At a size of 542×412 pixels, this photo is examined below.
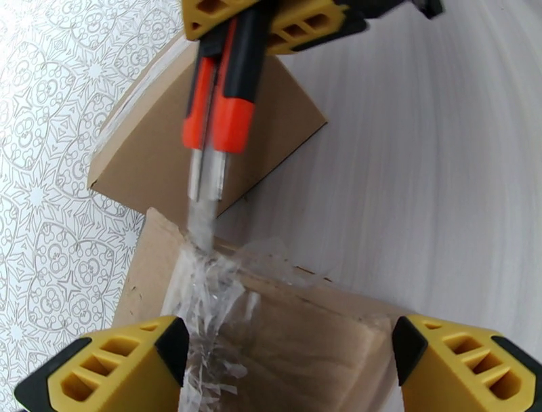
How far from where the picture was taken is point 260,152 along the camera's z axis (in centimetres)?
30.5

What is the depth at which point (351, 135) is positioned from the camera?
293 mm

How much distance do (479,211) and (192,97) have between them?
8.71 inches

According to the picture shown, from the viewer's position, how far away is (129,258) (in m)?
0.465

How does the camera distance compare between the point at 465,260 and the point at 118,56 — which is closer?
the point at 465,260

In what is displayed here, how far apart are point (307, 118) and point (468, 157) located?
170 mm

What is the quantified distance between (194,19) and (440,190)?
0.222 meters

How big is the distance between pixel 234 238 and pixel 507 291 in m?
0.287

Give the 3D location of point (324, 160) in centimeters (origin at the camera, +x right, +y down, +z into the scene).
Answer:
(3.9, -3.9, 30.0)

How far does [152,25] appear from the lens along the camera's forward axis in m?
0.477

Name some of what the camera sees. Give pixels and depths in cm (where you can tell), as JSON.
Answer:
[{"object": "tape", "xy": [210, 291]}, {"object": "cutter", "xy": [227, 102], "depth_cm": 9.5}]

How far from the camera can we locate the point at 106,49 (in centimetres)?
40.0

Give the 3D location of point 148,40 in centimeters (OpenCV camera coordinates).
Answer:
(-29.5, -32.9, 47.7)

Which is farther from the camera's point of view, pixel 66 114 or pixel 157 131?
pixel 66 114

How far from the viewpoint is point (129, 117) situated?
0.240 m

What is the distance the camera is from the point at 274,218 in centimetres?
30.7

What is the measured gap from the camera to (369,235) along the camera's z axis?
242 millimetres

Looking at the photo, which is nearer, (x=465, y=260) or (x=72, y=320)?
(x=465, y=260)
